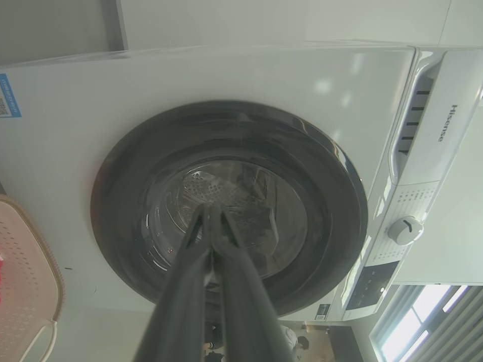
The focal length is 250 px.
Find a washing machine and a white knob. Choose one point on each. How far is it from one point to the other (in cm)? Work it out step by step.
Washing machine: pixel (303, 132), depth ≈ 33.4 cm
White knob: pixel (406, 229), depth ≈ 45.9 cm
Gap in the image plane ≈ 28.5 cm
Depth gap = 45.9 − 33.4 = 12.5 cm
Straight-line distance = √(gap in the image plane² + depth gap²) = √(28.5² + 12.5²) = 31.1 cm
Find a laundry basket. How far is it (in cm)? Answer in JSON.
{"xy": [24, 315], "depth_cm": 47.3}
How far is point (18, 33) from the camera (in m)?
0.55
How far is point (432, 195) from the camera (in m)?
0.44
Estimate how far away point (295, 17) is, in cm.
85.5
